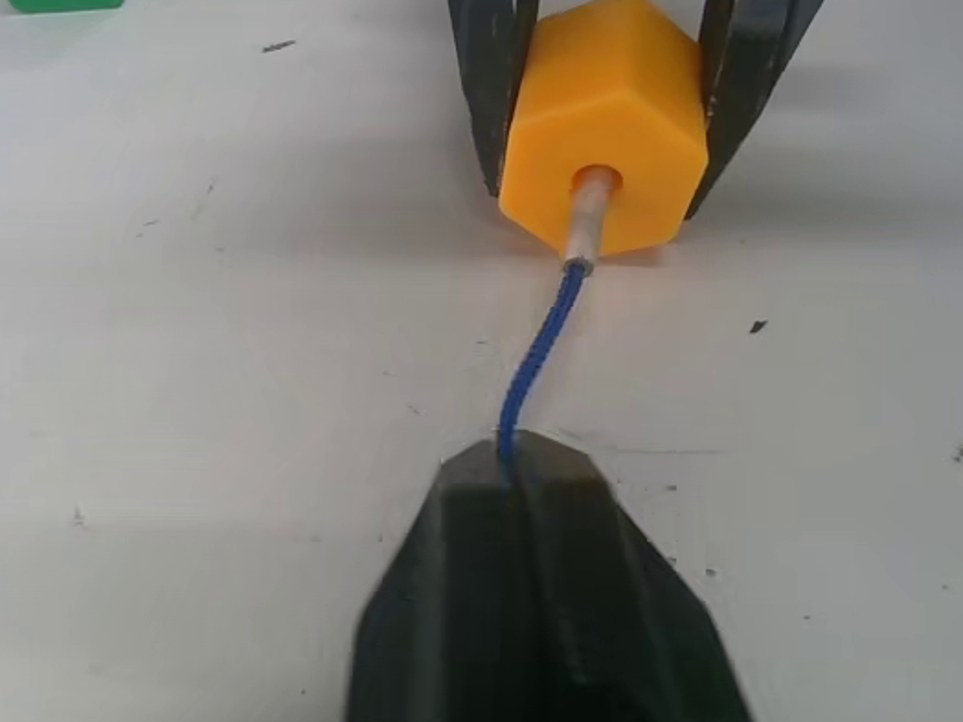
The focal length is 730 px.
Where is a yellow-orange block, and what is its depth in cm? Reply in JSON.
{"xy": [611, 96], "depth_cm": 9.6}
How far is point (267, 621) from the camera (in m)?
0.093
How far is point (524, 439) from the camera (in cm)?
9.3
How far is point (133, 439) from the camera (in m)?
0.110
